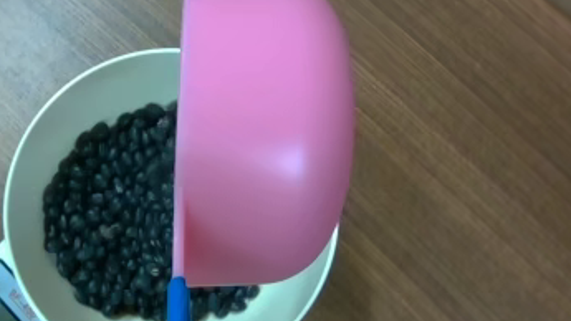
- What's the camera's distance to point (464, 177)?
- 405 mm.
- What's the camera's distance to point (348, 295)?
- 372 mm.
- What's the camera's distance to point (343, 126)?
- 115 mm.
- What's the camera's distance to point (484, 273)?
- 391 mm.
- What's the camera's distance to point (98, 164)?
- 304 mm.
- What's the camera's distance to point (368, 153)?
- 397 mm.
